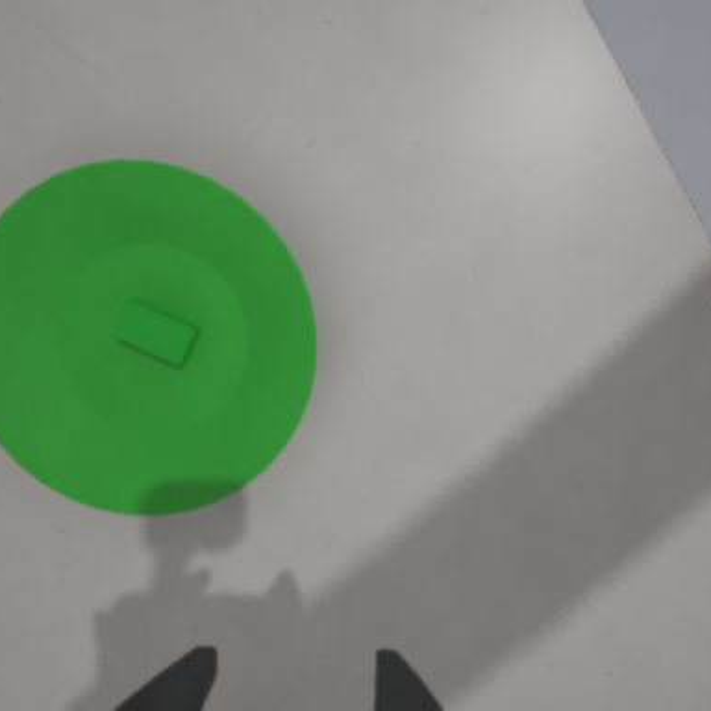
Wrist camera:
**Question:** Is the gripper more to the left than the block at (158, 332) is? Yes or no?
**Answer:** No.

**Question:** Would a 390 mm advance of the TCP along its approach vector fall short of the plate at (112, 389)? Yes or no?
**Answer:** No.

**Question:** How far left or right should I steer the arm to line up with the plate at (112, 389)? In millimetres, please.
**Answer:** The sideways correction needed to align the end effector with the plate at (112, 389) is 113 mm left.

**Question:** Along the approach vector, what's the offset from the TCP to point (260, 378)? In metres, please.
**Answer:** Along the tool axis, point (260, 378) sits beyond the tool tip by 0.176 m.

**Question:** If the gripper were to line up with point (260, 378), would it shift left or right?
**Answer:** To line up with point (260, 378), the gripper must shift left.

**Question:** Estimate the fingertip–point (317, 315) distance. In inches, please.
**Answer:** Point (317, 315) is located 7.6 in from the end effector's fingertips.

